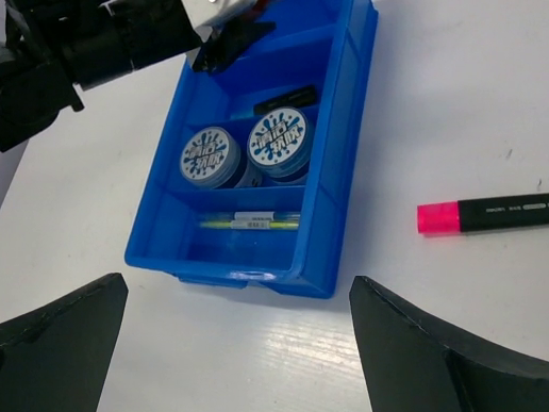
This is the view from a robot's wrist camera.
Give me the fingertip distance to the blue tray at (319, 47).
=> I'd put it at 35.8 cm.
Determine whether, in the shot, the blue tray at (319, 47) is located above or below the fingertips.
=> The blue tray at (319, 47) appears above the fingertips in the shot.
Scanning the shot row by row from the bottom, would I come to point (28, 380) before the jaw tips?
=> Yes.
